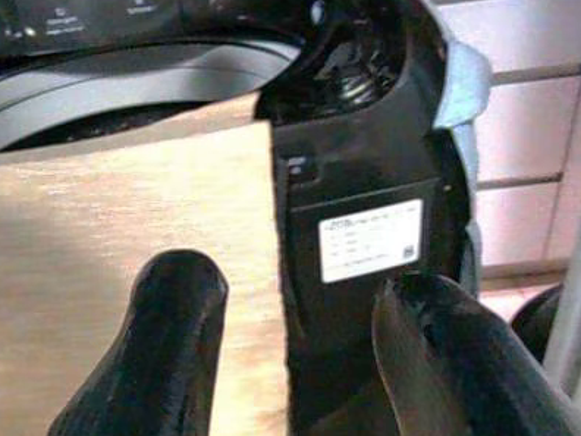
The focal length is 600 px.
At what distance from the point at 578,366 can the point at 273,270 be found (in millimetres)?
189

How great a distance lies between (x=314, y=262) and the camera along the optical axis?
0.362 meters

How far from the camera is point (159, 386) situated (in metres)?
0.066

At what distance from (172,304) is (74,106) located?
0.725 m

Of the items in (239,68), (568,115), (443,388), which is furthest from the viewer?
(568,115)

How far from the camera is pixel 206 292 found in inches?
3.47

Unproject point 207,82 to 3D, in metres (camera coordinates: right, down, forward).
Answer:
(-0.100, -0.162, 0.714)

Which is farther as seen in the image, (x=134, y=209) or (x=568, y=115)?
(x=568, y=115)

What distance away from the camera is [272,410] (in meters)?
0.401

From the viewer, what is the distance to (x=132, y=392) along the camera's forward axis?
0.064 m

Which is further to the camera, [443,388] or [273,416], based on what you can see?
[273,416]

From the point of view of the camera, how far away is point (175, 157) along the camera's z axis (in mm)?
321

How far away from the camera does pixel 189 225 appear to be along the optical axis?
1.102 feet

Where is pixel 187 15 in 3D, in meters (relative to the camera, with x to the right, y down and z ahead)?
(-0.109, -0.212, 0.622)

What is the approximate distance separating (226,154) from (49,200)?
0.102 meters

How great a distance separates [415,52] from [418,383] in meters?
0.306

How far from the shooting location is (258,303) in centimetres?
36.5

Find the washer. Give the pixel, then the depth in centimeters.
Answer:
[357,81], 36.4 centimeters
